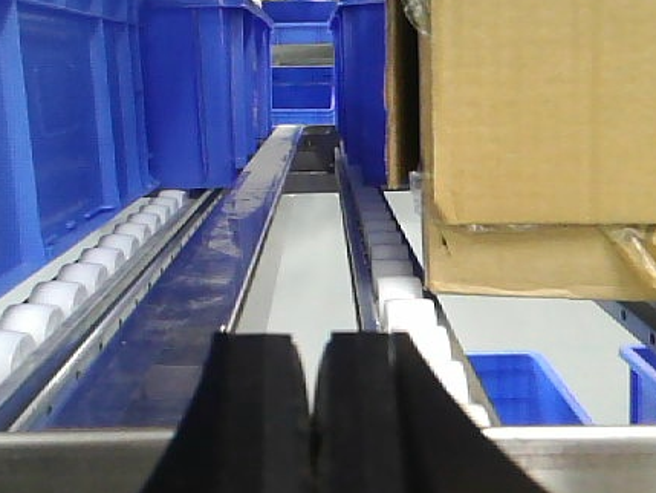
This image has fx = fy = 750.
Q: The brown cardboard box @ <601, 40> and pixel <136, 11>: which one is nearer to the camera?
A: the brown cardboard box @ <601, 40>
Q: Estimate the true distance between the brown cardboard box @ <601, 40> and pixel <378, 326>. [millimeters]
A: 165 millimeters
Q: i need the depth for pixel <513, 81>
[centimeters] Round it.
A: 32 centimeters
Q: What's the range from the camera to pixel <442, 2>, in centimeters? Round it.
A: 31 centimeters
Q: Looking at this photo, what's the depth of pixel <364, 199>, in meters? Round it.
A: 0.58 meters
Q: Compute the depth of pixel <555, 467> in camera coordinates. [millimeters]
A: 209 millimeters
